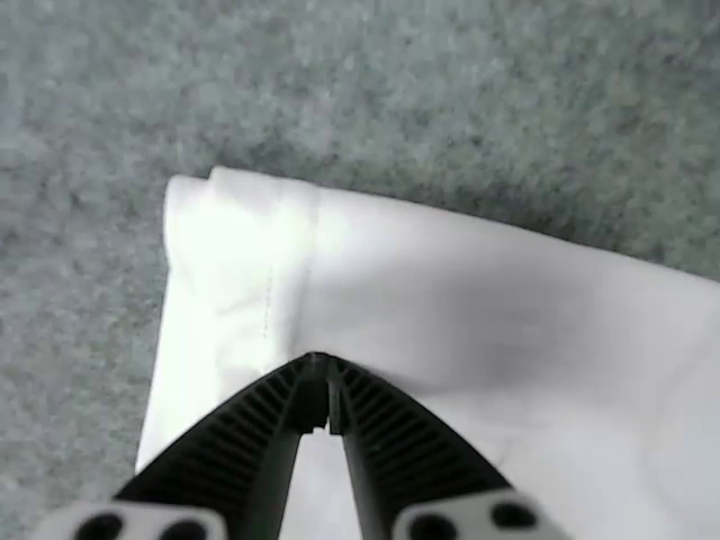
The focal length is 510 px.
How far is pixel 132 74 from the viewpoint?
91 mm

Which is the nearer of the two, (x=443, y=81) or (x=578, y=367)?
(x=443, y=81)

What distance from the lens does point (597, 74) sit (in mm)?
89

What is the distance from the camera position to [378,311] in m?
0.110

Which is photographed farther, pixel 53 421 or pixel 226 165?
pixel 53 421

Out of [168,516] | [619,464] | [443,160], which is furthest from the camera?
[619,464]

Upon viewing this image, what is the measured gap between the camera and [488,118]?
92 millimetres

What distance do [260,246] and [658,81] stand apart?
0.257 feet

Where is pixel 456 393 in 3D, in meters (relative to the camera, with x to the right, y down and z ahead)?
(0.025, 0.029, 0.117)

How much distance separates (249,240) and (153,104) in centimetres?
3.0

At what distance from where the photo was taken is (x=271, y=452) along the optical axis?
0.092m

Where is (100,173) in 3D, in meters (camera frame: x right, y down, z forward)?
(-0.048, -0.018, 0.099)

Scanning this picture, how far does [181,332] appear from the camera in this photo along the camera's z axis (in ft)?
0.380

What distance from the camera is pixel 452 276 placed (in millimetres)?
107

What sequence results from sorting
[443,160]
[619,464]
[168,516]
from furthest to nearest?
[619,464] > [443,160] > [168,516]

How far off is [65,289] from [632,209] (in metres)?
0.118

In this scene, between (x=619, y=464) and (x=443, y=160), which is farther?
(x=619, y=464)

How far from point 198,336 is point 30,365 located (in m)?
0.042

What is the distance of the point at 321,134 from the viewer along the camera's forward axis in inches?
3.72

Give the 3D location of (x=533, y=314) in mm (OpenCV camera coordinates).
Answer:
(40, 11, 110)

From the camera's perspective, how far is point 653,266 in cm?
10.5

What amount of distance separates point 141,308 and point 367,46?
0.072 metres

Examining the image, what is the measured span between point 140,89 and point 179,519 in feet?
0.234
